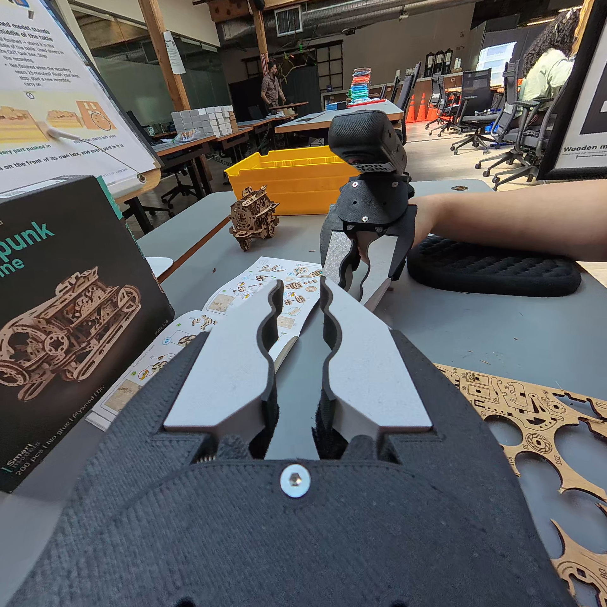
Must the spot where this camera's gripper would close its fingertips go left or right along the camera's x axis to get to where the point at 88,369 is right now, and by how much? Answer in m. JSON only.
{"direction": "left", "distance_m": 0.193}

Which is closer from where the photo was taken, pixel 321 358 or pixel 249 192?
pixel 321 358

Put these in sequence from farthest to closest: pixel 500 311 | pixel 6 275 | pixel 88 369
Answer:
pixel 500 311, pixel 88 369, pixel 6 275

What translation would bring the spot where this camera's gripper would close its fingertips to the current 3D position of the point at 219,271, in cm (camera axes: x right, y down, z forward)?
(-13.5, -3.8, 25.9)

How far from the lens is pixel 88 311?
224 mm

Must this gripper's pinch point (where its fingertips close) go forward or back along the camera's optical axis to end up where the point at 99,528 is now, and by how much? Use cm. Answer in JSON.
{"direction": "back", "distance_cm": 10.5}

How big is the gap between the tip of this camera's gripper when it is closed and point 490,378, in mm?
182

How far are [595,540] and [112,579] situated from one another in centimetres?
22.8

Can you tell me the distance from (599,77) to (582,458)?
757 mm

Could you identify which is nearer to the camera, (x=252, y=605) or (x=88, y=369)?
(x=252, y=605)

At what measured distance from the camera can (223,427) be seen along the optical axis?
64 millimetres

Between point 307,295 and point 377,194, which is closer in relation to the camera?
point 377,194

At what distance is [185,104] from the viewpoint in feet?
12.705

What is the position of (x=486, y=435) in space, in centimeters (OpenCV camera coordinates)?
(4.4, 3.2, 6.1)

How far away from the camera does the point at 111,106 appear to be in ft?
1.180

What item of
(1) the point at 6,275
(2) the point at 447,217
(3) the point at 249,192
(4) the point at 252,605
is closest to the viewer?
(4) the point at 252,605

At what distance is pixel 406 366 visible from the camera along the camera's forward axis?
80 mm

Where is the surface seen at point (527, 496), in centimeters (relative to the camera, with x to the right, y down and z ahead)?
(13.6, 11.7, 15.5)

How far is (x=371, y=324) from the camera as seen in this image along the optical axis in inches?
3.84

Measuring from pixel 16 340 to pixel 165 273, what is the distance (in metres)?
0.262

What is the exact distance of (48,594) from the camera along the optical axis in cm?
4.0

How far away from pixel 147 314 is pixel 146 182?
0.731ft

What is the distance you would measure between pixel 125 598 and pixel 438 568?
4.7 centimetres

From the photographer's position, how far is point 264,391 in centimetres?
7.2

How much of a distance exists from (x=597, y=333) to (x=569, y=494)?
0.172 m

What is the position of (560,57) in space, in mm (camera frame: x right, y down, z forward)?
(2351, -2256, 2331)

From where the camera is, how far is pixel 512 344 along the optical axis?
24.3 centimetres
